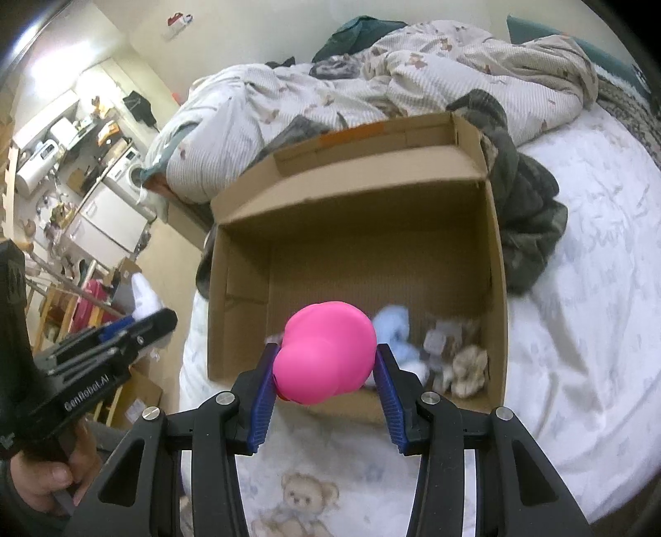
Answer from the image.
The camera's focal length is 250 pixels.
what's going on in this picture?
a gripper is holding a rounded pink object above an open cardboard box on a bed, with a cluttered kitchen-like area off to the left.
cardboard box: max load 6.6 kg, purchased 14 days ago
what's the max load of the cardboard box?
6.6 kg
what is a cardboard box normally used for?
it's used for storing or carrying things.
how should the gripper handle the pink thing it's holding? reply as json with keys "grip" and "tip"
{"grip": "gentle, from both sides", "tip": "keep it steady and avoid squeezing harder than needed, since it may be soft"}
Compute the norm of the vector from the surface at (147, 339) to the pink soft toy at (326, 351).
About 13.2 centimetres, straight-line.
